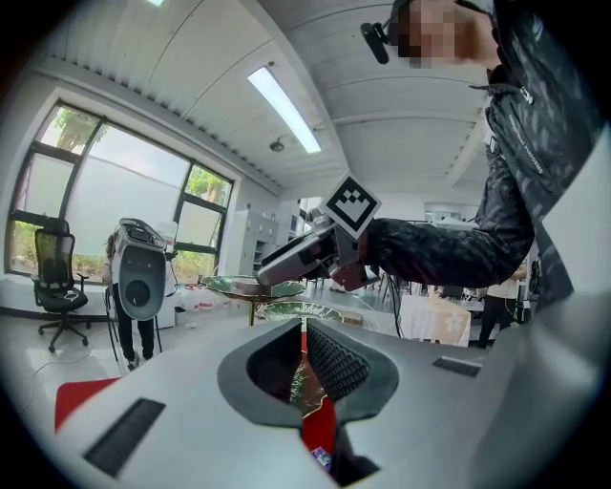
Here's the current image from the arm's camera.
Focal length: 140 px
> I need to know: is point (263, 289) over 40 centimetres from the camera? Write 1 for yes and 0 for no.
0
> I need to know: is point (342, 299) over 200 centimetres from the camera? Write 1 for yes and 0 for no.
1
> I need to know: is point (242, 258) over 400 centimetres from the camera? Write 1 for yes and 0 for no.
0
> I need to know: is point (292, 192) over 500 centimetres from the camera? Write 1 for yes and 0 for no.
0
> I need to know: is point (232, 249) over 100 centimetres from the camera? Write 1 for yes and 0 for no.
1
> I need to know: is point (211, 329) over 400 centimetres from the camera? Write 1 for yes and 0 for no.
0
